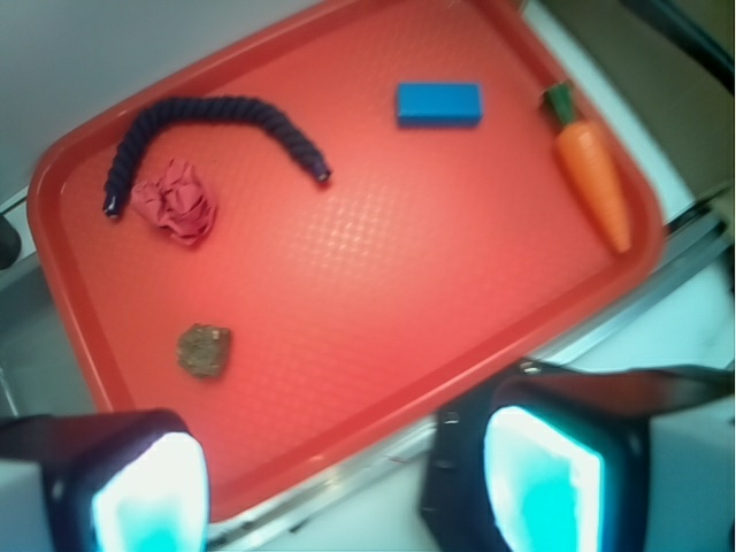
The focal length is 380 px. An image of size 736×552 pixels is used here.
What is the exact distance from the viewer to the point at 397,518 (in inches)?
9.58

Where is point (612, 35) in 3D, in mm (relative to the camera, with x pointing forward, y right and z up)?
(269, 204, 192)

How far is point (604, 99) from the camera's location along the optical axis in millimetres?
287

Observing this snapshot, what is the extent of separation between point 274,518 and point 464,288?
19.7cm

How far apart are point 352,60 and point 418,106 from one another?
69 millimetres

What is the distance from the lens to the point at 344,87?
28.6 centimetres

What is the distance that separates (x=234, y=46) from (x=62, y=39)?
0.386 feet

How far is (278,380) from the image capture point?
25.6cm

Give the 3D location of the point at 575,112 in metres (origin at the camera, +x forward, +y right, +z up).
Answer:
(0.261, 0.162, 0.122)

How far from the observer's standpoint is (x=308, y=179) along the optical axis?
275 mm

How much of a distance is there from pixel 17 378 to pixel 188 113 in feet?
0.79

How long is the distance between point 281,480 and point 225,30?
31.9 centimetres

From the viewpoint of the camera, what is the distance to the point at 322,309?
0.26m

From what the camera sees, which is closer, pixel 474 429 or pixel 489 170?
pixel 474 429

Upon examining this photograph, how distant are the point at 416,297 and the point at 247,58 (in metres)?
0.22

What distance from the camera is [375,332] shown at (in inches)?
10.17

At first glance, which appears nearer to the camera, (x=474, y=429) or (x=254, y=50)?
(x=474, y=429)

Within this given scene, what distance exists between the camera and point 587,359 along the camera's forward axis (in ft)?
0.83

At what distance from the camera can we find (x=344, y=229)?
269 millimetres

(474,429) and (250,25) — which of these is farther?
(250,25)

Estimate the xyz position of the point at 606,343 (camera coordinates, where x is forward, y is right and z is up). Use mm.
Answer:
(255, 179, -43)
